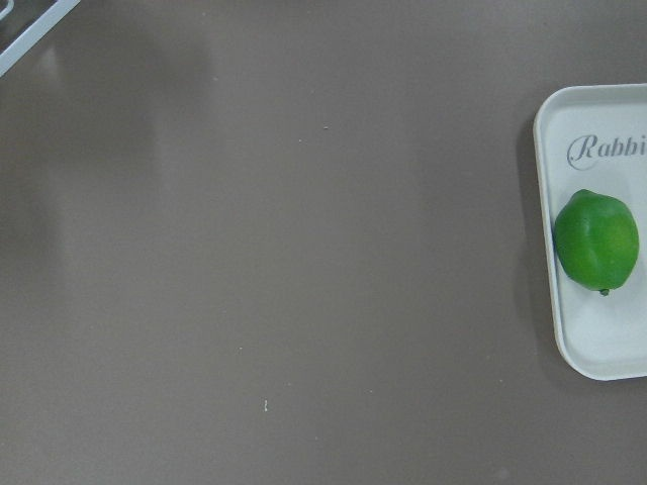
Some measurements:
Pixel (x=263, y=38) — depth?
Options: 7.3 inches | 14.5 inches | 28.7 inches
14.5 inches

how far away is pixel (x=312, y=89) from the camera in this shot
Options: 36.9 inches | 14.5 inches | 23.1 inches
14.5 inches

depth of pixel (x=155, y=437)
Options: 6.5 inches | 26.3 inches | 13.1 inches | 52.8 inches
13.1 inches

